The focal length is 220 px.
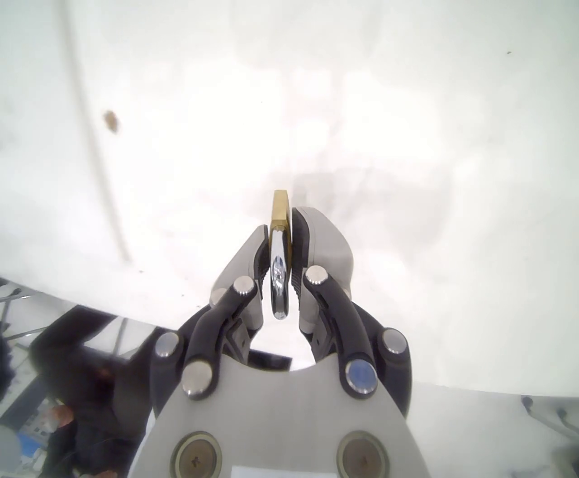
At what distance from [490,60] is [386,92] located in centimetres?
4.8

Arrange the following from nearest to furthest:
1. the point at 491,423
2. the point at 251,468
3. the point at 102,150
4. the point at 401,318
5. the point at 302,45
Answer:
the point at 251,468, the point at 302,45, the point at 102,150, the point at 401,318, the point at 491,423

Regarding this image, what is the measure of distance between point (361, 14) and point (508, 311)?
231mm

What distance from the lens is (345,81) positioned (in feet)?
0.353

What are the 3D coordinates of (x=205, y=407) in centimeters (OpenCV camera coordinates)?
(-2.0, 4.4, 5.3)

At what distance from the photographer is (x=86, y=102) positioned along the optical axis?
0.442ft

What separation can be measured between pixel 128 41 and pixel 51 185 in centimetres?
15.0

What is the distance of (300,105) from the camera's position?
117 mm

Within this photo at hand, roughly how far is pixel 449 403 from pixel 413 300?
1.933m

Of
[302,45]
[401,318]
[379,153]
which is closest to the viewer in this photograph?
[302,45]

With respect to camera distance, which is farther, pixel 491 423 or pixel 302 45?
pixel 491 423

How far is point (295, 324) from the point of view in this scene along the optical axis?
0.221 meters

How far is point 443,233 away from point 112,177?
9.61 inches

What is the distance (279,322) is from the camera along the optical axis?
224mm

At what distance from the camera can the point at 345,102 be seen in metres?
0.112

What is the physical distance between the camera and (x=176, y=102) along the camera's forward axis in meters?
0.127

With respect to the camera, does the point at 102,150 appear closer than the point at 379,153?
No

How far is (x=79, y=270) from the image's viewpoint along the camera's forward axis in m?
0.241

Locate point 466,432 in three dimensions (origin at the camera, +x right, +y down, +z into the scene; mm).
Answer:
(1476, 1646, 1594)

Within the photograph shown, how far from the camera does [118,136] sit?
0.473 ft

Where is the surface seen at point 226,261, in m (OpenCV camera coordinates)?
(-0.052, 0.027, 0.191)

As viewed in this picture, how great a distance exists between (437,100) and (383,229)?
78 mm

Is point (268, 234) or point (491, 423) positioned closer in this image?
point (268, 234)
